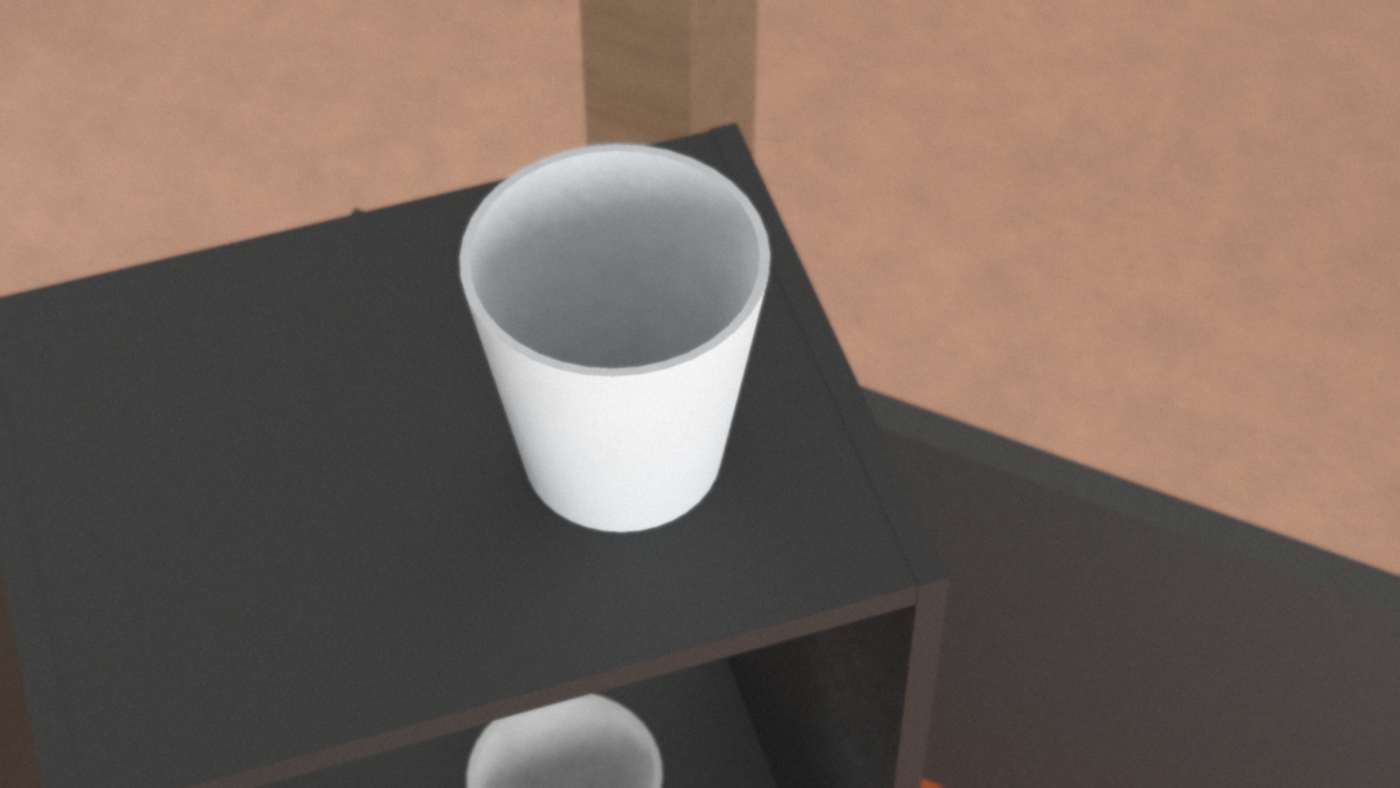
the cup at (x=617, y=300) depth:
32 inches
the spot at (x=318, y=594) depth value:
31 inches
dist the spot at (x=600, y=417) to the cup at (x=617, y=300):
3 inches
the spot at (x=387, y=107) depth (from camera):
111 inches
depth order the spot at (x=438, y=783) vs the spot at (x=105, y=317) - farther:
The spot at (x=438, y=783)
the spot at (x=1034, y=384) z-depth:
101 inches
